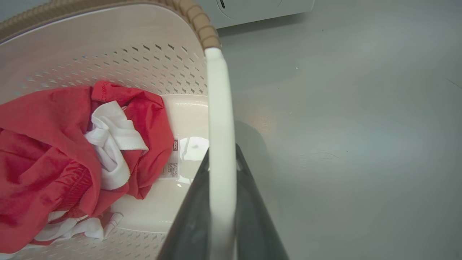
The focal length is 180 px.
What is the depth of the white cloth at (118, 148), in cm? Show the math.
Physical span ≈ 8.4 cm
Endpoints: (104, 104), (128, 179)
Span in the image = √((128 - 104)² + (179 - 104)²) = 79 px
Distance from the camera = focal length · physical span / span in the image = 180 · 8.4 / 79 = 19.1 cm
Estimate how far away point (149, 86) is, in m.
0.221
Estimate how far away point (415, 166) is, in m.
0.174
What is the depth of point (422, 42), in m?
0.178
